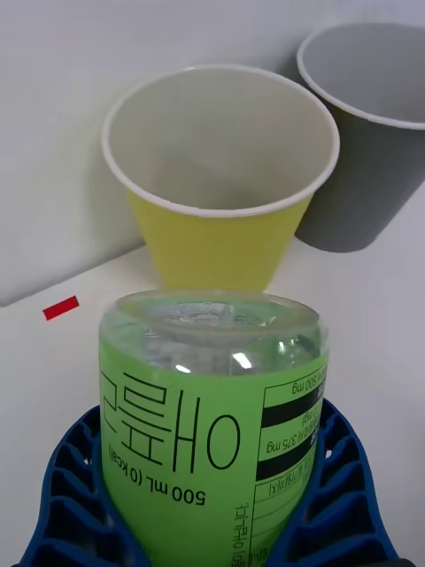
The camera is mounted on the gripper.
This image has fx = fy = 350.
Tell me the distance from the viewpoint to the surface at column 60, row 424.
The surface at column 60, row 424 sits about 0.398 meters away.

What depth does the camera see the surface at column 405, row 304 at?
Depth: 0.477 meters.

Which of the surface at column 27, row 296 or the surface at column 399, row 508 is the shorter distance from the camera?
The surface at column 399, row 508 is nearer.

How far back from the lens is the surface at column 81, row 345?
Roughly 0.450 meters.

